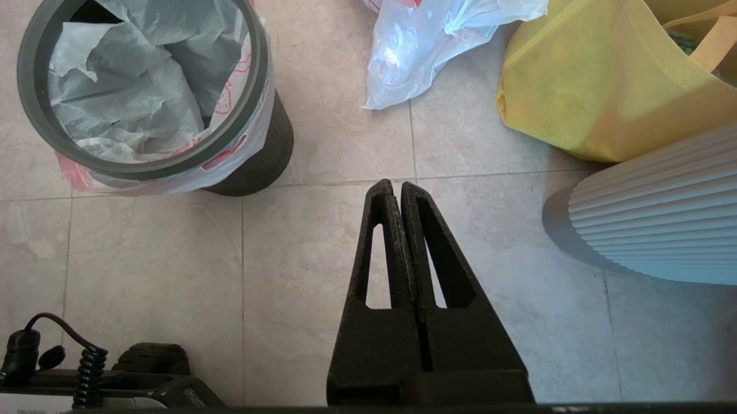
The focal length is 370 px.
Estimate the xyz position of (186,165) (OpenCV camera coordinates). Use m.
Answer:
(-0.187, -0.044, 0.379)

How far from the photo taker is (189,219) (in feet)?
2.06

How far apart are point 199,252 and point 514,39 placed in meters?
0.62

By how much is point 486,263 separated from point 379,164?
0.804 feet

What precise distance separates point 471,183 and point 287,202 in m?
0.32

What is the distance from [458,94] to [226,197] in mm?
440

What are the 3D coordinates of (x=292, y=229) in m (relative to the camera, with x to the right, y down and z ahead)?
(-0.130, 0.035, 0.627)

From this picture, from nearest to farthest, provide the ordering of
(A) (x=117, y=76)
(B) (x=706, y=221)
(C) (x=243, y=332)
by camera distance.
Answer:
(B) (x=706, y=221), (A) (x=117, y=76), (C) (x=243, y=332)

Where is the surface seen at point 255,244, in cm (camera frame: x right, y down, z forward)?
(-19.1, 6.0, 62.4)

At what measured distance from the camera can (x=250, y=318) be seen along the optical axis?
1.989 feet

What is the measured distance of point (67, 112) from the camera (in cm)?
39.9

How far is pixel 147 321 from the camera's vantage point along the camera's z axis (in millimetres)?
608

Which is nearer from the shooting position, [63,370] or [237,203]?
[63,370]

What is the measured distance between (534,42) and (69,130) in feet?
1.95

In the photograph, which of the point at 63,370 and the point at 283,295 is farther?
the point at 283,295

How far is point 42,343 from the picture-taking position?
612 mm

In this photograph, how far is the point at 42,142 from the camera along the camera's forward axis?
663 mm

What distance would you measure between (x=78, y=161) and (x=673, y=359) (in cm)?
86.1

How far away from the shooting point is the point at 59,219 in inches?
25.27

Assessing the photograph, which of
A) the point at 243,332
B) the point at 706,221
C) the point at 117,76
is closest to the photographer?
the point at 706,221

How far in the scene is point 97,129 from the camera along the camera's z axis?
1.343ft

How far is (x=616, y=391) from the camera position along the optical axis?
0.58 m
